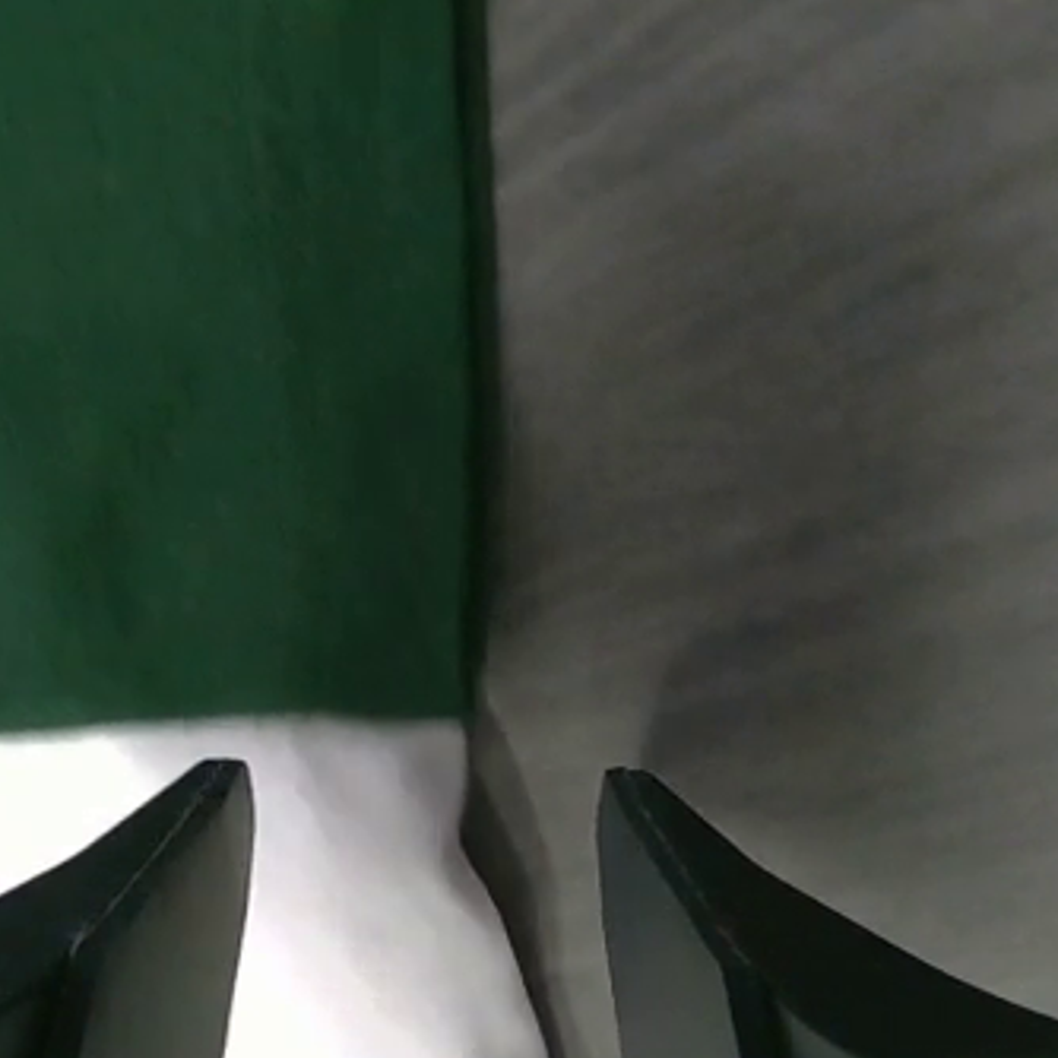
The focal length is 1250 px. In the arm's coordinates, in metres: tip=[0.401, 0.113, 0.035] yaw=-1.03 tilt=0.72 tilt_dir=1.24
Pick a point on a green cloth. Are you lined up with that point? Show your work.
Green cloth: pixel (58, 261)
Going straight down, the gripper lands at: (490, 735)
Offset right in the picture ≈ -0.058 m
Offset up in the picture ≈ 0.059 m
Picture right, in the arm's axes = (cos(yaw), sin(yaw)) = (cos(-1.03), sin(-1.03)) = (0.515, -0.857)
Picture up, in the arm's axes = (-sin(yaw), cos(yaw)) = (0.857, 0.515)
Move = offset right * picture right + offset up * picture up = -0.058 * (0.515, -0.857) + 0.059 * (0.857, 0.515) = (0.021, 0.080) m
Goal = tip + move = (0.401, 0.113) + (0.021, 0.080) = (0.422, 0.193) m
Length of the move = sqrt(0.021^2 + 0.080^2) = 0.083 m
Lined up (within 0.02 m)? 0.083 >= 0.02, so no
